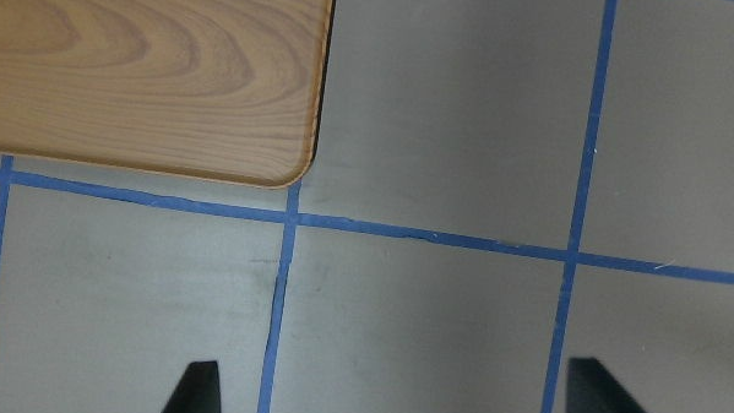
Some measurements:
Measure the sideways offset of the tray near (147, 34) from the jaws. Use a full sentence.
Laterally, the tray lies away from the gripper tips by 17.8 cm left.

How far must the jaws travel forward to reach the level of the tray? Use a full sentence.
The approach-axis offset between the TCP and the tray is 32.9 cm.

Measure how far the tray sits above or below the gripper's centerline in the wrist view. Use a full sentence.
According to the wrist camera, the tray sits relative to the claw's center line at 13.5 cm up.

